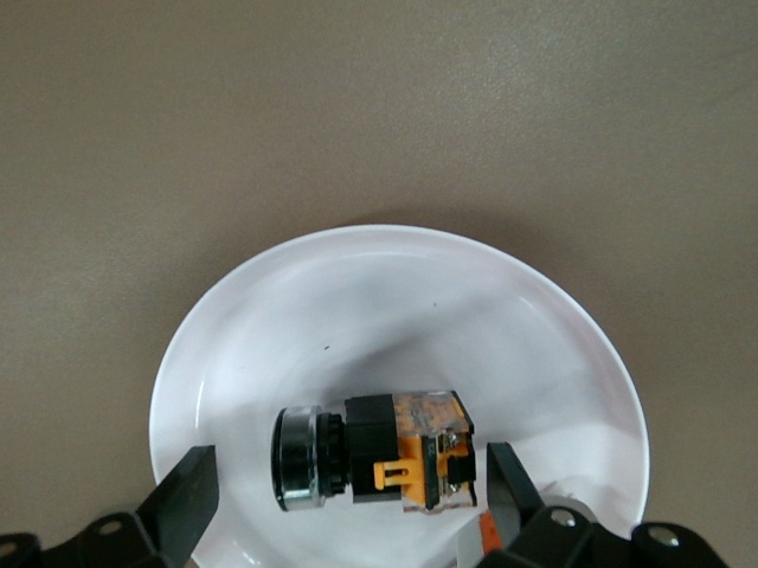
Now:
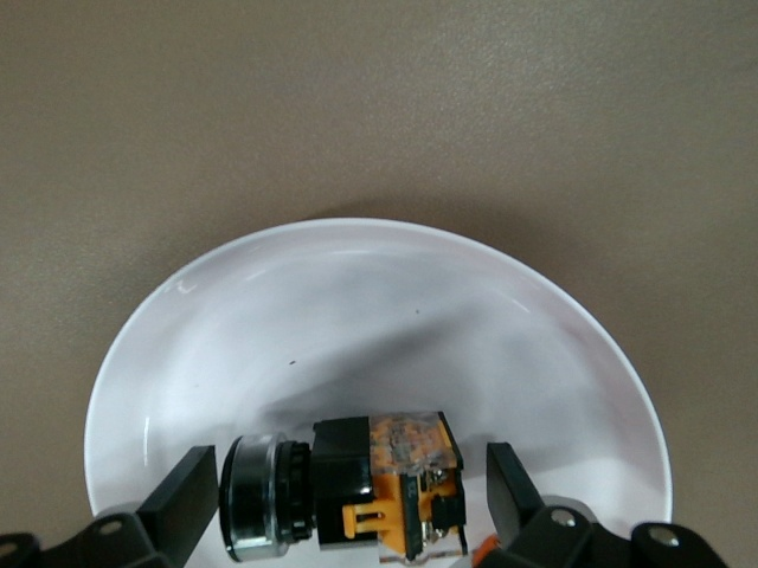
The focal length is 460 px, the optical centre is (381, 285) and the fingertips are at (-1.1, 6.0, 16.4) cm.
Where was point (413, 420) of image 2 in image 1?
[430, 397]
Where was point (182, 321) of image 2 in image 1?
[233, 312]
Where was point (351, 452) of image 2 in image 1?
[379, 421]
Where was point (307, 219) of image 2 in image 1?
[342, 225]
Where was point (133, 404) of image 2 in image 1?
[189, 382]
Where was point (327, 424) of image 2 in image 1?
[356, 400]
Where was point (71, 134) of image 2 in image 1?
[142, 151]
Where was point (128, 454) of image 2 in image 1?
[183, 426]
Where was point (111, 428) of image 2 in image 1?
[171, 403]
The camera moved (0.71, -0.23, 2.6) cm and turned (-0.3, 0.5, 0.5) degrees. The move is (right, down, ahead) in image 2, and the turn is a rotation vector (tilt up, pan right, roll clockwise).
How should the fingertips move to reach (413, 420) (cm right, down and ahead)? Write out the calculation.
In image 1: (430, 397)
Lens distortion: small
With the camera's turn undone = (430, 397) rotated by (0.3, -0.5, -0.5) degrees = (427, 394)
Disparity in y = 394 - 420 = -26 px
Pixels from centre = 394 - 285 = 109 px
Depth = (focal length · move down - pixels from centre · move ahead) / disparity = (460 · (-0.23) - 109 · 2.6) / (-26) = (-105.8 - 283.4) / (-26) = -389.2 / (-26) = 15.0 cm
Right of the camera = (x - centre x) · depth / focal length = (413 - 381) · 15.0 / 460 = 1.0 cm
Down from the camera = (y - centre y) · depth / focal length = (420 - 285) · 15.0 / 460 = 4.4 cm
Offset = (right, down, depth) - fingertips = (1.0, 4.4, 15.0) - (-1.1, 6.0, 16.4) = (2.1, -1.6, -1.4) cm
Between the fingers? maybe
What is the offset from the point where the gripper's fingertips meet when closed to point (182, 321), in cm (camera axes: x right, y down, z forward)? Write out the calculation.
In image 1: (233, 312)
Lens distortion: small
With the camera's turn undone = (233, 312) rotated by (0.3, -0.5, -0.5) degrees = (229, 311)
Disparity in x = 229 - 182 = 47 px
Pixels from centre = 229 - 381 = -152 px
Depth = (focal length · move right - pixels from centre · move ahead) / disparity = (460 · 0.71 - (-152) · 2.6) / 47 = (326.6 - (-395.2)) / 47 = 721.8 / 47 = 15.4 cm
Right of the camera = (x - centre x) · depth / focal length = (182 - 381) · 15.4 / 460 = -6.7 cm
Down from the camera = (y - centre y) · depth / focal length = (321 - 285) · 15.4 / 460 = 1.2 cm
Offset = (right, down, depth) - fingertips = (-6.7, 1.2, 15.4) - (-1.1, 6.0, 16.4) = (-5.6, -4.8, -1.0) cm
Between the fingers? no
